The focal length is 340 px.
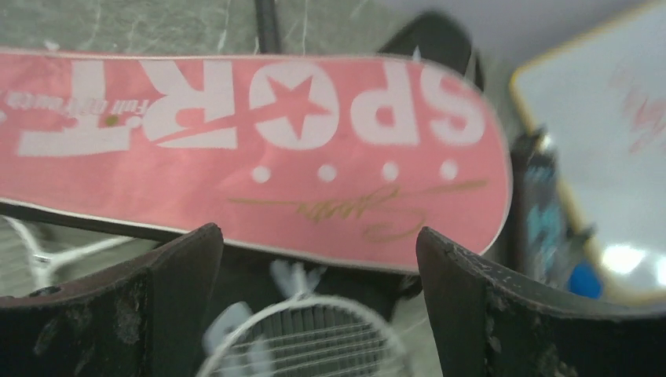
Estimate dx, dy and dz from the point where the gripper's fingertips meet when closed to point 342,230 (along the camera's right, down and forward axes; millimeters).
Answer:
(16, 20, 166)

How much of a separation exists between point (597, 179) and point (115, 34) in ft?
1.998

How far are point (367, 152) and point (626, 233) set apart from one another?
35.8 cm

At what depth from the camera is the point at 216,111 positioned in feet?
1.039

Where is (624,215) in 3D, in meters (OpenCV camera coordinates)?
(0.374, 0.032, 0.428)

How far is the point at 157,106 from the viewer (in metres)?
0.306

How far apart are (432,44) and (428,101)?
158 mm

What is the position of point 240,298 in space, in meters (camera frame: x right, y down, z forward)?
(-0.081, 0.095, 0.300)

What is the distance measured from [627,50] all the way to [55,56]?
0.668 metres

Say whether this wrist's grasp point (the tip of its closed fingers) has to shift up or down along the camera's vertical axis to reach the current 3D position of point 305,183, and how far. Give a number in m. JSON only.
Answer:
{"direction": "up", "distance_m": 0.024}

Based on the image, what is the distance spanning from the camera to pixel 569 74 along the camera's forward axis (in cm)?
48.0

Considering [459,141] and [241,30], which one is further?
[241,30]

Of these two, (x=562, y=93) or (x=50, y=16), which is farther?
(x=562, y=93)

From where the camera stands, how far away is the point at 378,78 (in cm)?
37.4

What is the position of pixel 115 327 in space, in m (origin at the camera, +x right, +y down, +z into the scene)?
(-0.049, 0.031, 0.076)

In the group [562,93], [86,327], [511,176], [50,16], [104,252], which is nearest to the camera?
[86,327]

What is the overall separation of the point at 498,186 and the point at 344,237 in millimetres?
193

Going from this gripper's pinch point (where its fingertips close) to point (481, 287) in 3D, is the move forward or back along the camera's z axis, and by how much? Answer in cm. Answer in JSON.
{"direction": "back", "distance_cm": 6.5}

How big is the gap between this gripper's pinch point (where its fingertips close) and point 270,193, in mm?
164

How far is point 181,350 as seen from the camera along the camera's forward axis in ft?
0.361

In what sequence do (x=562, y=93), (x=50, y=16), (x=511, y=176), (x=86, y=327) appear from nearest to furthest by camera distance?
(x=86, y=327) → (x=50, y=16) → (x=511, y=176) → (x=562, y=93)

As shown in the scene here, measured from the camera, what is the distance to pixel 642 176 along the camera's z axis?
16.68 inches

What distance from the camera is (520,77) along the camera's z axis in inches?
20.19

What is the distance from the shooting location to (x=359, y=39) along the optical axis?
0.473 m

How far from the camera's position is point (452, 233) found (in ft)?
1.132

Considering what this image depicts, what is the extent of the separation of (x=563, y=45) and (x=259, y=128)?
0.465 m

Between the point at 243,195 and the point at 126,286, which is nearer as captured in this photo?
the point at 126,286
